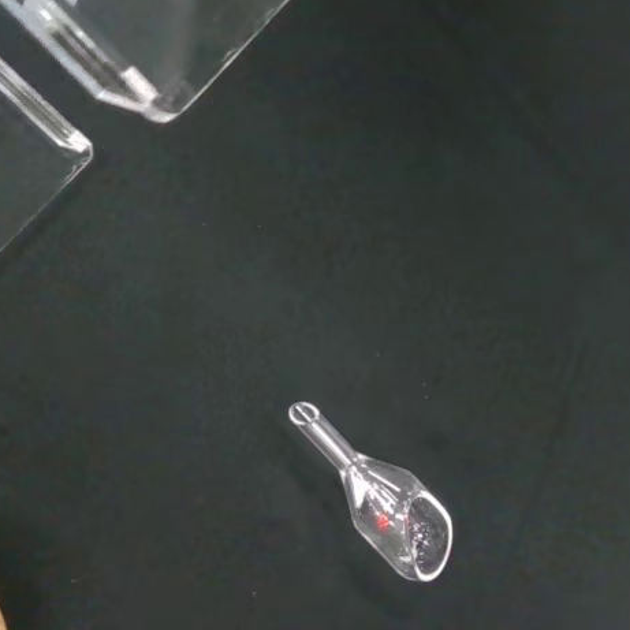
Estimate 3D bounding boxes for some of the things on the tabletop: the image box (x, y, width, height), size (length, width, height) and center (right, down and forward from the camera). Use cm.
clear glass weighing funnel: [288, 402, 166, 180], [10.4, 3.0, 2.2], [2.8, 8.1, 38.7] cm

